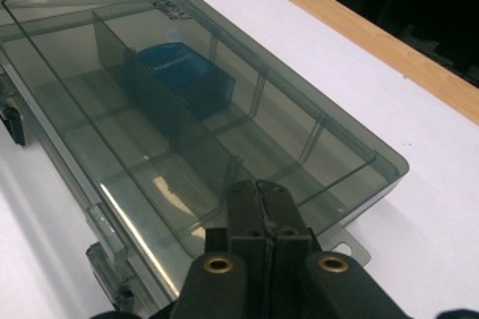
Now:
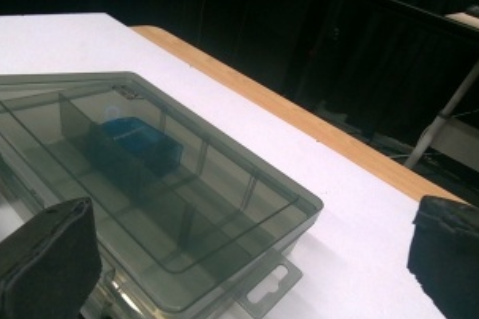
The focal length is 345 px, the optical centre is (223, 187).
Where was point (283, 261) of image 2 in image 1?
[347, 238]
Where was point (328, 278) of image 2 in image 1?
[400, 255]
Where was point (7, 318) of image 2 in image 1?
on the gripper
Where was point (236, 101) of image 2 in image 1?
[306, 24]
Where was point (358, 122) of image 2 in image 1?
[450, 52]
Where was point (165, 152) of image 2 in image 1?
[213, 87]
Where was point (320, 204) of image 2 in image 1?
[404, 166]
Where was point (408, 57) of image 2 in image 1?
out of view
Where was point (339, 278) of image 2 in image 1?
[414, 256]
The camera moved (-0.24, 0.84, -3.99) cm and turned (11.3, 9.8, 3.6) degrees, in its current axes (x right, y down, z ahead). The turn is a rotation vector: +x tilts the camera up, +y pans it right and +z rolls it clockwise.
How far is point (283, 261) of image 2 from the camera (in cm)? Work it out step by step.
Same point in image 1: (347, 238)
Lens distortion: small
With the camera's turn undone = (347, 238) rotated by (-11.3, -9.8, -3.6) degrees = (293, 300)
Parallax in y = 300 - 261 = 39 px
Pixels from centre = 300 - 187 = 113 px
Depth = (focal length * move down - pixels from centre * move ahead) / parallax = (345 * 0.84 - 113 * (-3.99)) / 39 = (289.8 - (-450.87)) / 39 = 740.67 / 39 = 19.0 cm
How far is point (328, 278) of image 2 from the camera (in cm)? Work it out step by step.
Same point in image 1: (400, 255)
Lens distortion: small
With the camera's turn undone = (400, 255) rotated by (-11.3, -9.8, -3.6) degrees = (344, 312)
Parallax in y = 312 - 278 = 34 px
Pixels from centre = 312 - 187 = 125 px
Depth = (focal length * move down - pixels from centre * move ahead) / parallax = (345 * 0.84 - 125 * (-3.99)) / 34 = (289.8 - (-498.75)) / 34 = 788.55 / 34 = 23.2 cm
